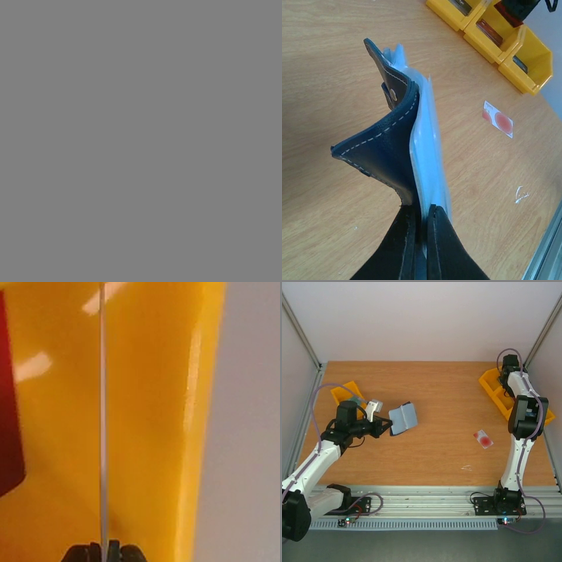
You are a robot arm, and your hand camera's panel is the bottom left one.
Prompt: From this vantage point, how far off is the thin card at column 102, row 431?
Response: roughly 0.137 m

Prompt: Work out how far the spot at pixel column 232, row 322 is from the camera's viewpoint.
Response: roughly 0.207 m

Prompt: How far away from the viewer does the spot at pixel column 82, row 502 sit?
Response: roughly 0.158 m

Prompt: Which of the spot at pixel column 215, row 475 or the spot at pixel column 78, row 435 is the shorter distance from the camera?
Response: the spot at pixel column 78, row 435

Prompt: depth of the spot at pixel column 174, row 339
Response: roughly 0.107 m

